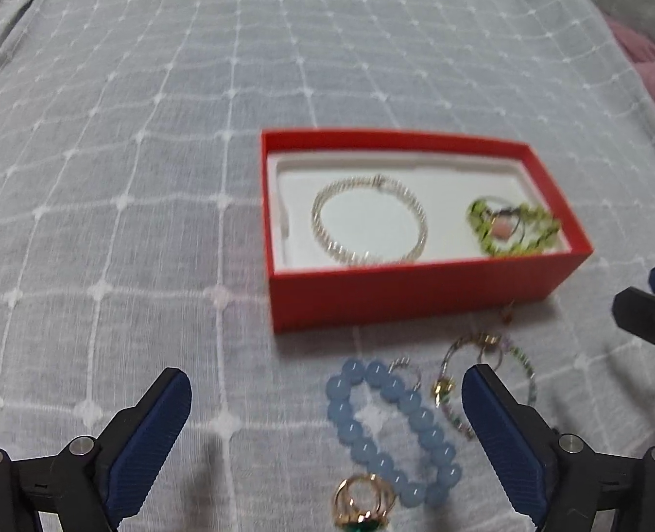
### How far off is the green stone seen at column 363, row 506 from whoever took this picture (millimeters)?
About 129 mm.

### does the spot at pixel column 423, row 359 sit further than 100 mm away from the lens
Yes.

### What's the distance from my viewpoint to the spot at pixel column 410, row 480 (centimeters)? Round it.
About 14 cm.

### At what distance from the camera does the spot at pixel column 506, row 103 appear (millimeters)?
About 352 mm.

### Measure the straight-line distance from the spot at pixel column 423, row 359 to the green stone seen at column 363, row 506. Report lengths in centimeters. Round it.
About 8 cm.

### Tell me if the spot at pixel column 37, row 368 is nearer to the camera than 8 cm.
No.

